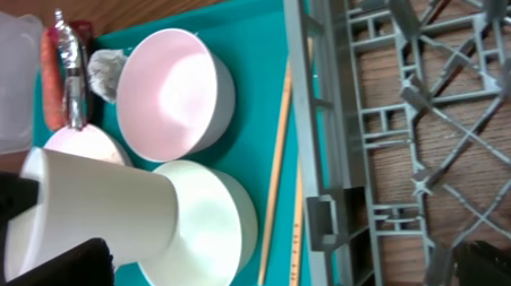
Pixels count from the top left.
gripper pushed 18 in where it points... still short of the teal tray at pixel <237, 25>? Answer: No
Distance the end effector must still advance to draw even with the bowl at pixel <177, 94>? Give it in inches. Answer: 11.0
In which direction and by how much should the end effector translate sideways to align with the bowl at pixel <177, 94>? Give it in inches. Positive means right. Answer: -4.4
How big is the sideways gap from the hand to the teal tray, and which way? Give it in inches. Count right as positive. Answer: -1.9
Seen from my wrist camera, is the teal tray above or below my line, and how far? Give it in inches. Count up as positive. Answer: +0.5
